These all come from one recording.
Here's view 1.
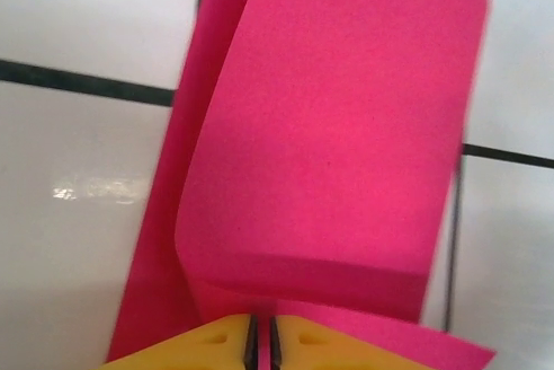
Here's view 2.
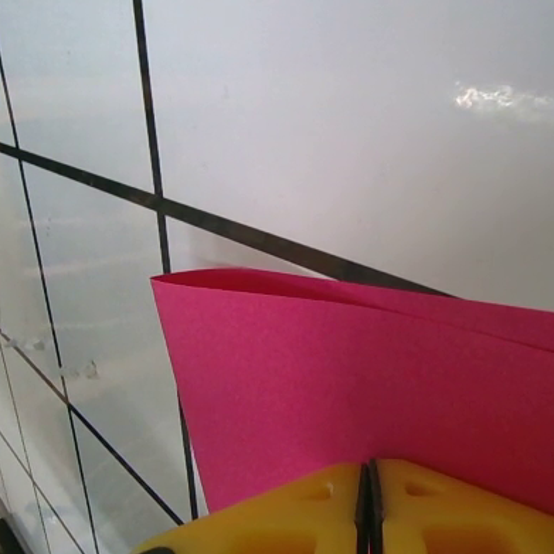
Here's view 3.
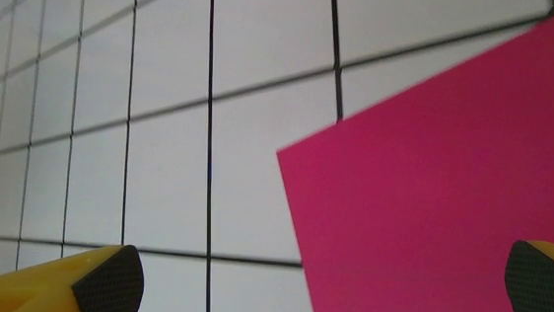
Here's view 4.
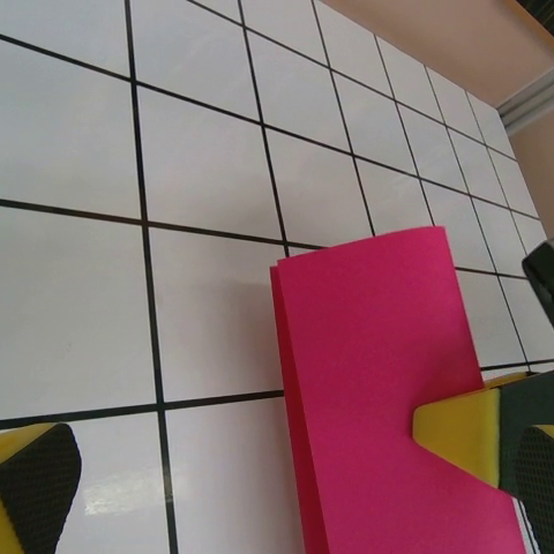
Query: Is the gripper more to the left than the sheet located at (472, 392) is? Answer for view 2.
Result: yes
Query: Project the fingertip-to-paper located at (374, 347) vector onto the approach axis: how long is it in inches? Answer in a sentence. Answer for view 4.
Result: It's 4.1 in.
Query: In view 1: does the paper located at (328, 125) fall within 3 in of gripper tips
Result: yes
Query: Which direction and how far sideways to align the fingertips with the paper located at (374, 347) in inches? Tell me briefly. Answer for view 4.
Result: 1.4 in to the right, approximately.
